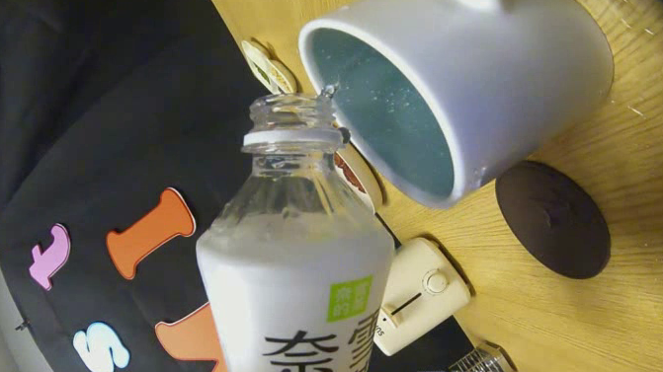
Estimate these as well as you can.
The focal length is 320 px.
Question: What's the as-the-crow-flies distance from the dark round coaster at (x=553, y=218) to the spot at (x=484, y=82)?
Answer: around 191mm

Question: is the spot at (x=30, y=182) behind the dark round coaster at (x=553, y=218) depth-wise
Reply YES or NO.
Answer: YES

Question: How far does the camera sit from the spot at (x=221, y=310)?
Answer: around 81mm

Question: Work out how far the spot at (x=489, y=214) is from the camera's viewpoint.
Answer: around 308mm

